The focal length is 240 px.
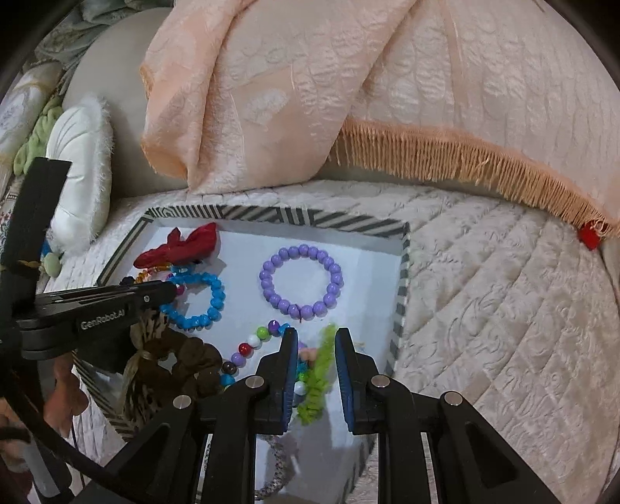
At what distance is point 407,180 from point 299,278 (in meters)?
0.16

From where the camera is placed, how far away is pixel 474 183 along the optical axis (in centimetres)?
20.5

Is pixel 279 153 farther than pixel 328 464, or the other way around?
pixel 279 153

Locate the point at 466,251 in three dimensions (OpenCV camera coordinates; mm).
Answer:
(137, -21, 180)

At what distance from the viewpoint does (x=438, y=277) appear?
0.570 ft

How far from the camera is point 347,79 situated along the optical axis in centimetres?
15.4

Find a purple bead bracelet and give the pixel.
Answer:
(300,280)

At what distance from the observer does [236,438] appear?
52mm

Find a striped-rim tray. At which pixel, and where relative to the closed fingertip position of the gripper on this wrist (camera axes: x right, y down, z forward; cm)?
[403, 271], offset (5.9, -3.9, 2.0)

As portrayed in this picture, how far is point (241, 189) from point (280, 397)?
11.37 inches

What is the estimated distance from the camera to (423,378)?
13.4 centimetres

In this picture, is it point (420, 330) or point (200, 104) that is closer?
point (420, 330)

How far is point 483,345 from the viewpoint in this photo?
0.13m

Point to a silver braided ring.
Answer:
[275,477]

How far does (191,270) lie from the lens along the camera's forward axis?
22.4 centimetres

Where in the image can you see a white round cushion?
(81,163)

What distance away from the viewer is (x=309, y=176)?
0.875ft

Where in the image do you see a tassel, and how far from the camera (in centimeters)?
(170, 360), 15.7 centimeters

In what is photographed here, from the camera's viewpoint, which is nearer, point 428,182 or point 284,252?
point 284,252

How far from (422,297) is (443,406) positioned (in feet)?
0.38

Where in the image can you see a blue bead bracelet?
(211, 294)

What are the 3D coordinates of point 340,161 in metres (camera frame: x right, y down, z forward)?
(0.031, -0.125, 0.240)

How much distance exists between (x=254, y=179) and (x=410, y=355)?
26.0 centimetres
